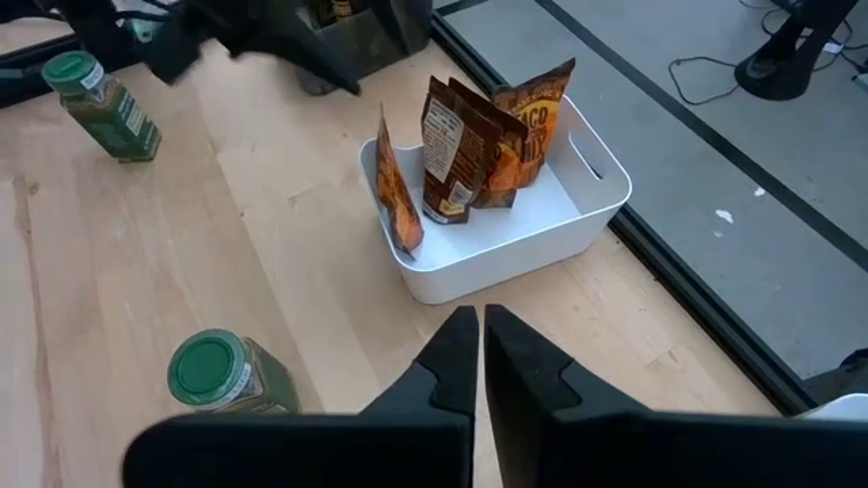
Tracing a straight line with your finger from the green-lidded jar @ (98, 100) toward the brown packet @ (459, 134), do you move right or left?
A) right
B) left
A) right
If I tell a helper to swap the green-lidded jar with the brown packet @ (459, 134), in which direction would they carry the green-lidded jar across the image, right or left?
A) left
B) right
B) right
